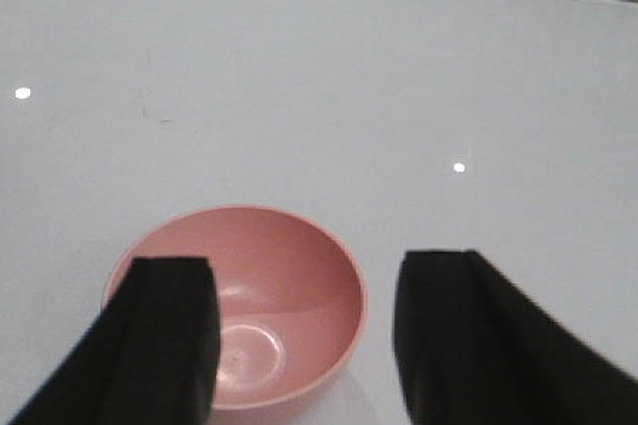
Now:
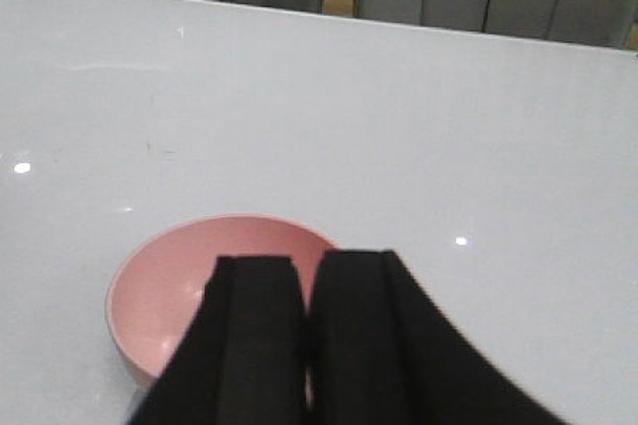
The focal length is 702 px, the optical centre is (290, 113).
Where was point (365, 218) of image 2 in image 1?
[367, 196]
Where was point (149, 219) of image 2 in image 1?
[146, 197]
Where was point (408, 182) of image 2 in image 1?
[411, 155]
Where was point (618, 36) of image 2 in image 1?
out of view
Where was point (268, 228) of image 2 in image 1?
[268, 221]
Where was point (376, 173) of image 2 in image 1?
[379, 145]
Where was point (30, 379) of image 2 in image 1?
[28, 376]
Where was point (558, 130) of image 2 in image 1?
[567, 96]
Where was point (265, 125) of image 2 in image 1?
[265, 89]
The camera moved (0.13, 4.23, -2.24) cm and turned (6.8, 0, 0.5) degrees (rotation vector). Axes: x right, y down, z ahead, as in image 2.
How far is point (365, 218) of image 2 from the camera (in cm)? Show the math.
In image 1: (367, 196)
Lens distortion: small
With the camera's turn undone = (367, 196) rotated by (-6.8, 0, -0.5) degrees = (370, 281)
Shift in y = 281 - 218 = 63 px
Pixels from centre = 281 - 113 = 168 px
Depth = (focal length * move down - pixels from centre * move ahead) / shift = (702 * 4.23 - 168 * (-2.24)) / 63 = (2969.46 - (-376.32)) / 63 = 3345.78 / 63 = 53.1 cm
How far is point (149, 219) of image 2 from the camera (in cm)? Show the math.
In image 1: (146, 197)
Lens distortion: small
With the camera's turn undone = (146, 197) rotated by (-6.8, 0, -0.5) degrees = (144, 284)
Shift in y = 284 - 219 = 65 px
Pixels from centre = 284 - 113 = 171 px
Depth = (focal length * move down - pixels from centre * move ahead) / shift = (702 * 4.23 - 171 * (-2.24)) / 65 = (2969.46 - (-383.04)) / 65 = 3352.5 / 65 = 51.6 cm
